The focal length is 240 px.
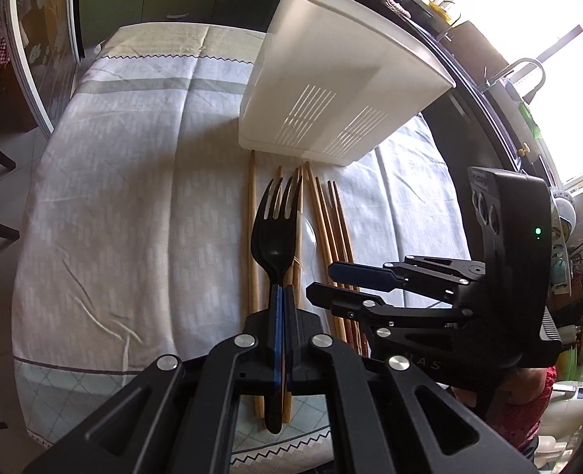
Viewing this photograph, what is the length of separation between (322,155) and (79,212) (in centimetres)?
23.5

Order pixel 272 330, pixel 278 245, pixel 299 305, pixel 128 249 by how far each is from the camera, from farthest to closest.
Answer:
pixel 299 305
pixel 128 249
pixel 278 245
pixel 272 330

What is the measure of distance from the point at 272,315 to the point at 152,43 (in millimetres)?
368

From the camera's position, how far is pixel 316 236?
226 mm

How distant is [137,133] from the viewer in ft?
0.594

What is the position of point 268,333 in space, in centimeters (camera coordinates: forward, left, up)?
(8.5, 0.8, -3.6)

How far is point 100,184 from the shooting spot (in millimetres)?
157

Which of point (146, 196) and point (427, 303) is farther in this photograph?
point (427, 303)

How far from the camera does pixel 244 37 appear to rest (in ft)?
0.923

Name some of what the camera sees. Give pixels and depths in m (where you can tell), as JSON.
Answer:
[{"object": "pale patterned tablecloth", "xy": [132, 211], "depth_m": 0.165}, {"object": "chopsticks", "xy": [253, 201]}, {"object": "sink tap", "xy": [543, 78]}, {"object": "white slotted utensil holder", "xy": [335, 92], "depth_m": 0.154}, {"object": "black plastic fork", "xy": [274, 235], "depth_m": 0.126}]

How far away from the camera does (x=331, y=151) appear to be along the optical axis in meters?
0.232

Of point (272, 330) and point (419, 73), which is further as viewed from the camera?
point (419, 73)

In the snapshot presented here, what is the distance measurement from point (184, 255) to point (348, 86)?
0.175 metres

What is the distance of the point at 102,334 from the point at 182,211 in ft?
0.392

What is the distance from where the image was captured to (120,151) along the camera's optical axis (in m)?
0.170

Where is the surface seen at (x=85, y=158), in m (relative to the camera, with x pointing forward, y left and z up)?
(0.154, 0.185, 0.071)

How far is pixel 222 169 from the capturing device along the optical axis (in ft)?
0.679

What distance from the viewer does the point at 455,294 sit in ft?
0.443
